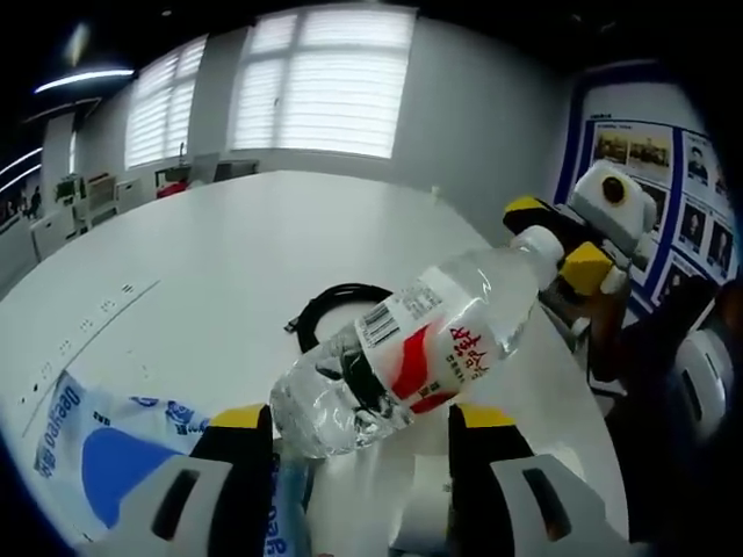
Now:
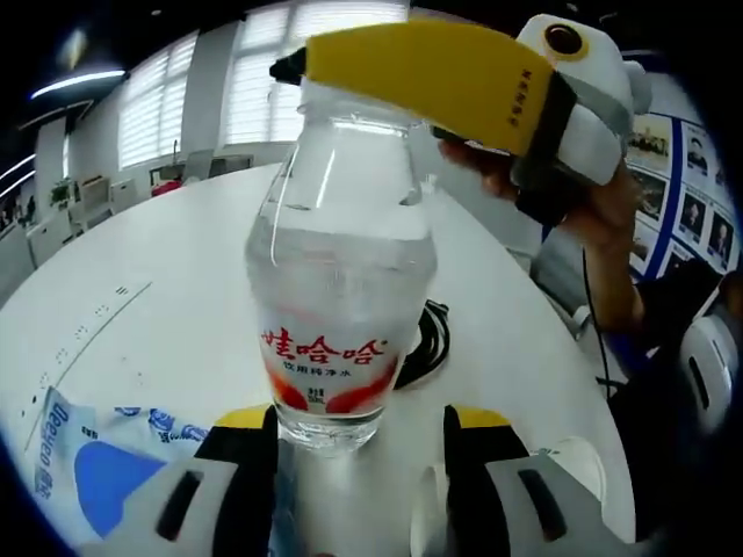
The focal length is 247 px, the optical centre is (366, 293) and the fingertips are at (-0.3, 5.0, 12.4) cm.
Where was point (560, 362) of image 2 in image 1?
[557, 371]
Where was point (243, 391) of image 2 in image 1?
[257, 386]
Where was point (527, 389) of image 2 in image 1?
[523, 396]
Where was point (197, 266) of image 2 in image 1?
[202, 267]
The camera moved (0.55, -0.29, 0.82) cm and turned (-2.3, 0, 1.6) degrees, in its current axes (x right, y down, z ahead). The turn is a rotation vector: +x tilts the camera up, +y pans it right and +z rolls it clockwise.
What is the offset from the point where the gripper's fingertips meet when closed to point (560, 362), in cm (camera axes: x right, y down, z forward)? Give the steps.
Same point in image 1: (557, 371)
Lens distortion: too large to triangulate
Estimated depth ≈ 20.5 cm
Right of the camera ≈ 21.7 cm
Down from the camera ≈ 7.7 cm
From the fingertips = (right, down, depth) − fingertips = (21.7, 7.7, 20.5) − (-0.3, 5.0, 12.4) = (22.0, 2.7, 8.1) cm
Between the fingers? no
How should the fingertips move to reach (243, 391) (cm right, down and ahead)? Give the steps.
Same point in image 1: (257, 386)
Lens distortion: too large to triangulate
Estimated depth ≈ 14.4 cm
Right of the camera ≈ -8.5 cm
Down from the camera ≈ 6.7 cm
From the fingertips = (right, down, depth) − fingertips = (-8.5, 6.7, 14.4) − (-0.3, 5.0, 12.4) = (-8.2, 1.7, 2.0) cm
Between the fingers? no
